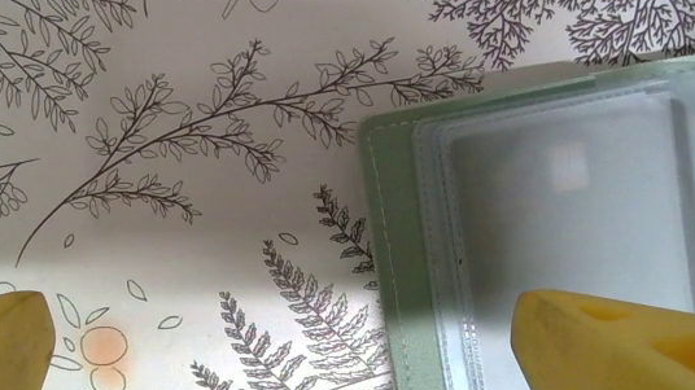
### How much further along its pointing direction must the tool tip go to reach the level of the small sage-green card holder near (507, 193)? Give it in mm. No need to be exact. Answer in JSON.
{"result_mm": 34}

### In the wrist camera image, what side-to-side and up-down translation aligns the tool tip with the small sage-green card holder? Give it in mm. No need to be exact. Answer in JSON. Use signs: + is right and up.
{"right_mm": 51, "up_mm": 4}

